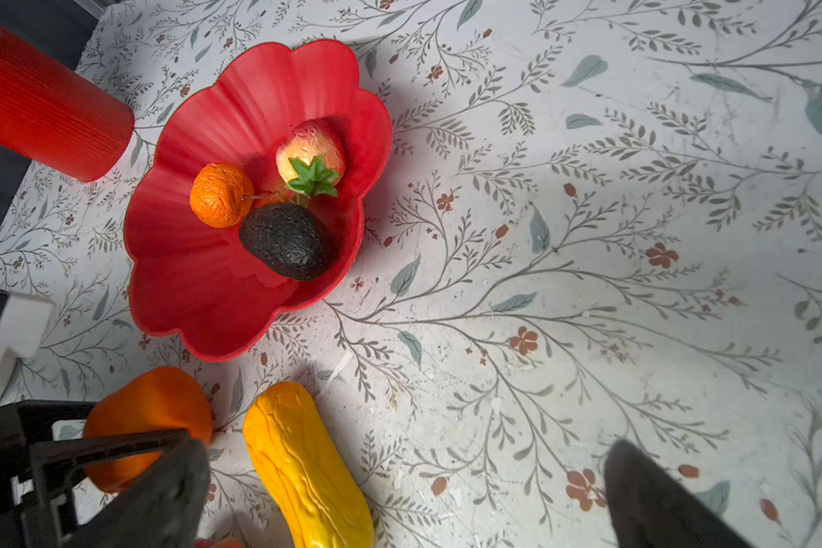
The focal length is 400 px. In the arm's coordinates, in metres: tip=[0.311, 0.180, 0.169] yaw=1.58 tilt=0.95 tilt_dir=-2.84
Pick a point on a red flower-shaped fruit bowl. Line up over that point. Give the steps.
Red flower-shaped fruit bowl: pixel (204, 292)
Going straight down, the gripper lands at: (509, 441)
Error right in the image ≈ -0.236 m
Error up in the image ≈ 0.106 m
Image right, in the arm's axes = (cos(yaw), sin(yaw)) = (cos(1.58), sin(1.58)) = (-0.009, 1.000)
Image up, in the arm's axes = (-sin(yaw), cos(yaw)) = (-1.000, -0.009)
Move = error right · image right + error up · image up = -0.236 · (-0.009, 1.000) + 0.106 · (-1.000, -0.009) = (-0.104, -0.237) m
Goal = tip + move = (0.311, 0.180) + (-0.104, -0.237) = (0.207, -0.057) m
Distance to move = √((-0.104)² + (-0.237)²) = 0.259 m
Lined up before the move (within 0.02 m)? 0.259 ≥ 0.02, so no
